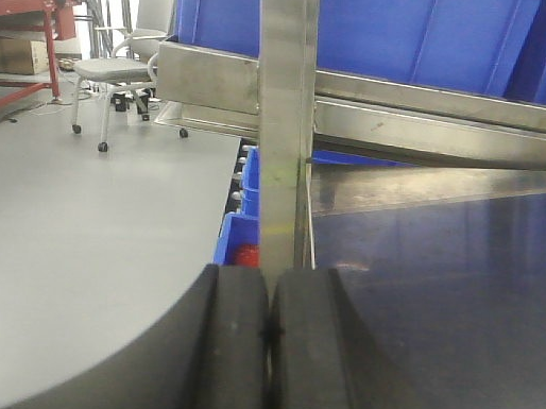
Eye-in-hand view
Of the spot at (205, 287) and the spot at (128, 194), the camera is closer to the spot at (205, 287).
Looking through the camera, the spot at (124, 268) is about 68.1 in away.
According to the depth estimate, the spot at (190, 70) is 25.0 in from the camera.
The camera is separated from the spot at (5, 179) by 94.1 in.
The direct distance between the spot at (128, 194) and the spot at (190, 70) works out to 66.6 in.
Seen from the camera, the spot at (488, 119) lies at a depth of 26.2 in.
